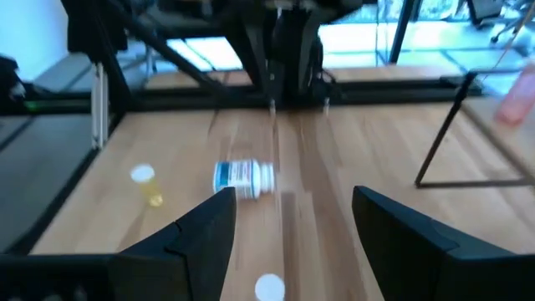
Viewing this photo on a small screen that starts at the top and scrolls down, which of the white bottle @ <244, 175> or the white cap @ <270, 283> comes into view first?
The white bottle
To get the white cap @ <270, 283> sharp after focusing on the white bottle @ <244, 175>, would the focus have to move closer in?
Yes
